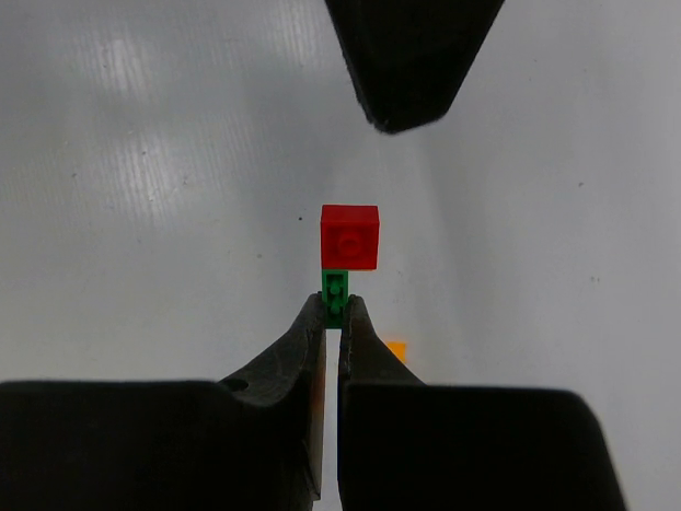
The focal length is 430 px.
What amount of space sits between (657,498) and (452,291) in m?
0.283

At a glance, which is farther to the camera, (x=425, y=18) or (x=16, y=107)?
(x=16, y=107)

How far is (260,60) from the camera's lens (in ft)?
1.032

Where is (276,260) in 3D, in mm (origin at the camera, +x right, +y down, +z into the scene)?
(-48, 4, 329)

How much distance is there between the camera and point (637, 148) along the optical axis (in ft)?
1.160

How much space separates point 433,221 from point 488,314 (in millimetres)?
91

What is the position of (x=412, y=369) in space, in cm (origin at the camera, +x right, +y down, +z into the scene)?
(5.9, 9.3, 34.9)

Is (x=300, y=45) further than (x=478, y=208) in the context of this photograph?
No

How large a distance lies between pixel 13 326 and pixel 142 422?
1.172 ft

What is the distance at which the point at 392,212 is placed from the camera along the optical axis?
335 mm

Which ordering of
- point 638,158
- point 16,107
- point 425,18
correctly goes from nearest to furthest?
point 425,18 < point 16,107 < point 638,158

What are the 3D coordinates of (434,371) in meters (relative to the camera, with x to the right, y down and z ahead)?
(0.077, 0.095, 0.351)

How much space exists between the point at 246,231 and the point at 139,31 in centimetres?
16.0

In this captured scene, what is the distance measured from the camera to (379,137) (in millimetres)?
329

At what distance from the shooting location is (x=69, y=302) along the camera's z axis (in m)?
0.315

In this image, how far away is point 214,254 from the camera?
12.73 inches

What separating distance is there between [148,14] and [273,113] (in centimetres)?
10.9

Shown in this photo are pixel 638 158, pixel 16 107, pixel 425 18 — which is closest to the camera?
pixel 425 18

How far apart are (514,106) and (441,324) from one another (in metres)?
0.185

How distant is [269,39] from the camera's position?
31.4 cm

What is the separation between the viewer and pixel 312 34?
1.040ft

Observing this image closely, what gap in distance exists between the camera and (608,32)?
13.46 inches
